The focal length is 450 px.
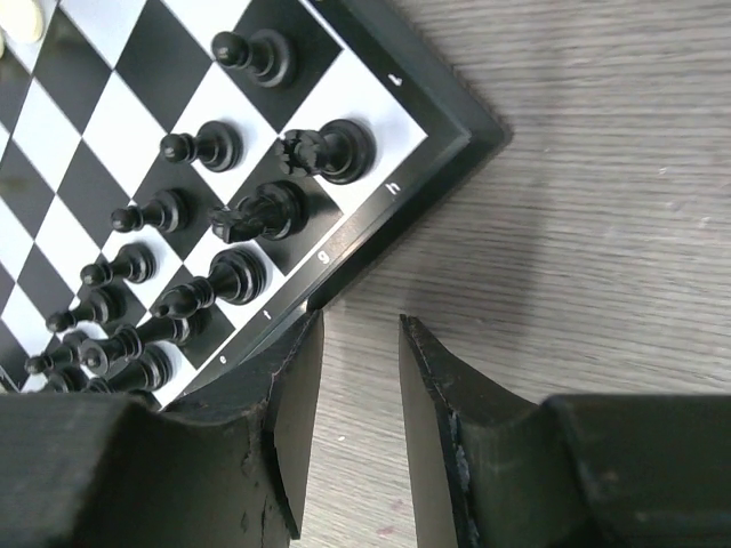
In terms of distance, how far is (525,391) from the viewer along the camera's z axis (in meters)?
0.140

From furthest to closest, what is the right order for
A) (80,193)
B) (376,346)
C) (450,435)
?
1. (80,193)
2. (376,346)
3. (450,435)

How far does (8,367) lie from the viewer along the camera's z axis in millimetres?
243

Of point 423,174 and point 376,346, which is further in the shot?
point 376,346

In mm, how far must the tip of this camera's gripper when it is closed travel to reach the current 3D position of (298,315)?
22

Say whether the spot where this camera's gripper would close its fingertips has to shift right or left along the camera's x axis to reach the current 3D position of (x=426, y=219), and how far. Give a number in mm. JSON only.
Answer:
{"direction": "right", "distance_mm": 21}

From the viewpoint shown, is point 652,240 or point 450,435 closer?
point 450,435

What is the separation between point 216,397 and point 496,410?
0.158 feet

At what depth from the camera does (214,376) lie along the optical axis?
178mm

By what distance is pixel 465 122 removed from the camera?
4.56 inches

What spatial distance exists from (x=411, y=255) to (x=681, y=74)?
0.271ft

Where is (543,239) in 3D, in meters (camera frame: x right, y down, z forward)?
(0.050, -0.010, 0.126)

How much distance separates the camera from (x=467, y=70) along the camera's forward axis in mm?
123

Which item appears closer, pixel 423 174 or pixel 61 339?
pixel 423 174

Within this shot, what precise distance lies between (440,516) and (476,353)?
7.5 cm

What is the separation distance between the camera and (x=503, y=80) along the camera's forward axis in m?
0.120

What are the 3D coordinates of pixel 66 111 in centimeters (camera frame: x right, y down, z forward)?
(-11.8, -6.4, 17.4)

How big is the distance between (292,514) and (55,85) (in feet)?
0.594

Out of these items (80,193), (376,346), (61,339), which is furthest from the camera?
(61,339)

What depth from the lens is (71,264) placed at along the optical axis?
0.650 ft

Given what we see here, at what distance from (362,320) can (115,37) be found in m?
0.130

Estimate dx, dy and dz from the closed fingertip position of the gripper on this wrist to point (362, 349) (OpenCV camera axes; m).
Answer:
(0.001, 0.010, 0.013)

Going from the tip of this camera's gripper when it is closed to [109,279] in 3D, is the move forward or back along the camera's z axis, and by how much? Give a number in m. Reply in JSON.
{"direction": "forward", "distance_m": 0.021}

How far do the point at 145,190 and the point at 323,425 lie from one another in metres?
0.114

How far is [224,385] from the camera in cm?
8.7

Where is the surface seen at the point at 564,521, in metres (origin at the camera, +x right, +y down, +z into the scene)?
(0.016, 0.020, 0.035)

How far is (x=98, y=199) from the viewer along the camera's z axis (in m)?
0.179
